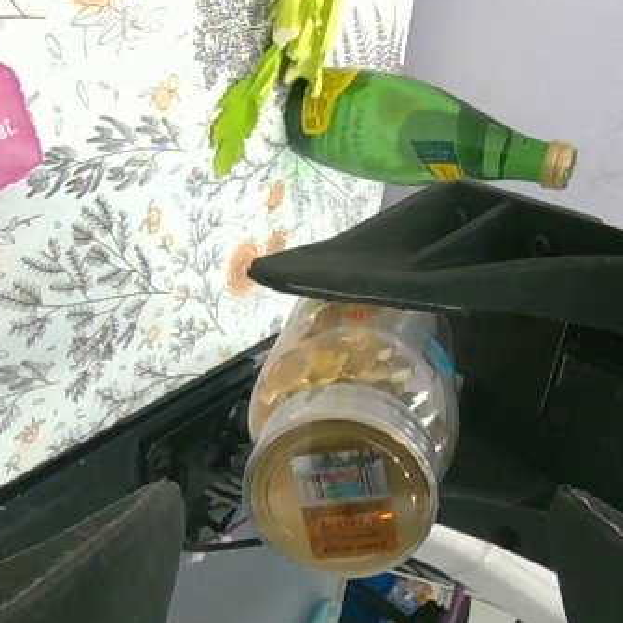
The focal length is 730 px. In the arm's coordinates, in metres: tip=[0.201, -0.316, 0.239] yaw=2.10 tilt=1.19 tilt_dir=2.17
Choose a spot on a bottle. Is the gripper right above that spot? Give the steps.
Bottle: pixel (380, 127)
Going straight down, the gripper lands at: (365, 502)
Gap right in the picture: about 0.333 m
Gap up in the picture: about -0.087 m (measured parallel to the ground, though from here the point appears above the landing spot)
Picture right, in the arm's axes = (cos(yaw), sin(yaw)) = (cos(2.10), sin(2.10)) = (-0.505, 0.863)
Picture up, in the arm's axes = (-sin(yaw), cos(yaw)) = (-0.863, -0.505)
Move = gap right * picture right + gap up * picture up = 0.333 * (-0.505, 0.863) + (-0.087) * (-0.863, -0.505) = (-0.093, 0.331) m
Target = tip + move = (0.201, -0.316) + (-0.093, 0.331) = (0.108, 0.015) m
Length of the move = sqrt((-0.093)^2 + 0.331^2) = 0.344 m
Lined up (within 0.02 m)? 0.344 >= 0.02, so no
